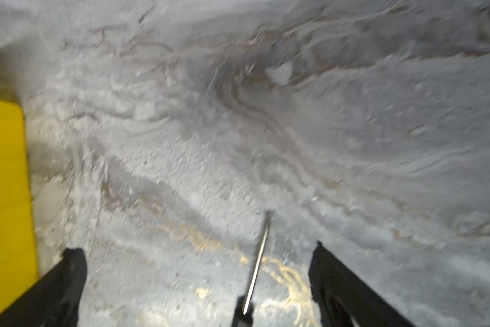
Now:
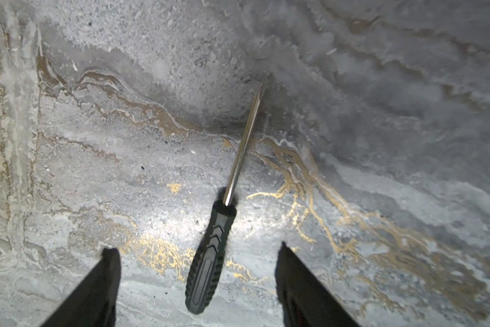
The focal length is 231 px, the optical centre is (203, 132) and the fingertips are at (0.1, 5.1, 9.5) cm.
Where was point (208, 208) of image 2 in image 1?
[230, 314]
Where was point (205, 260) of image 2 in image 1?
out of view
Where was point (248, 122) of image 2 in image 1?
[260, 245]
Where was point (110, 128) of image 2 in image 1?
[153, 240]
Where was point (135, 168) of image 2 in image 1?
[170, 274]
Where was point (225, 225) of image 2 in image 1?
out of view
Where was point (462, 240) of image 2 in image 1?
out of view
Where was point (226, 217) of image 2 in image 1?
[245, 324]
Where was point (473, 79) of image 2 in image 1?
[411, 227]
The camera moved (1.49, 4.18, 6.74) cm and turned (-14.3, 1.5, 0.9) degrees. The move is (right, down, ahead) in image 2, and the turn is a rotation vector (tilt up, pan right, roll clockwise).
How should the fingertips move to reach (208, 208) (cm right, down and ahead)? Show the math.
Match in image 1: (230, 314)
Lens distortion: small, but non-square pixels can throw off triangulation
Depth ≈ 15.7 cm
Right of the camera ≈ 0.4 cm
Down from the camera ≈ 4.8 cm
Offset = (right, down, depth) − fingertips = (0.4, 4.8, 15.7) − (0.1, 5.1, 9.5) = (0.3, -0.3, 6.2) cm
If I closed now, would that point be between the fingertips? no
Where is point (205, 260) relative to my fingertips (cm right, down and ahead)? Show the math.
Match in image 1: out of view, so can't triangulate
Depth ≈ 14.8 cm
Right of the camera ≈ 0.2 cm
Down from the camera ≈ 7.7 cm
Offset = (right, down, depth) − fingertips = (0.2, 7.7, 14.8) − (0.1, 5.1, 9.5) = (0.1, 2.6, 5.3) cm
If I closed now, would that point be between the fingertips? no
